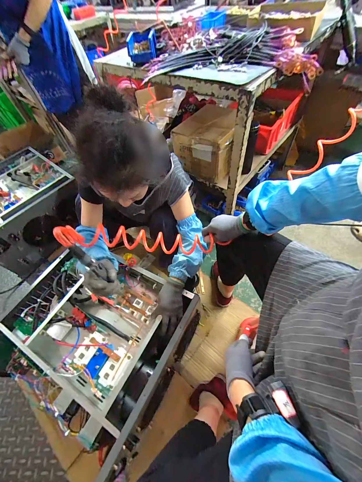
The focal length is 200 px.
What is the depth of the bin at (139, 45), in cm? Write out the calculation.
Edges: (141, 31), (141, 66)
True span ≈ 13.7 cm
Span in pixels = 66 - 31 = 35 px
Depth = focal length · true span / span in pixels = 200 · 13.7 / 35 = 78.3 cm
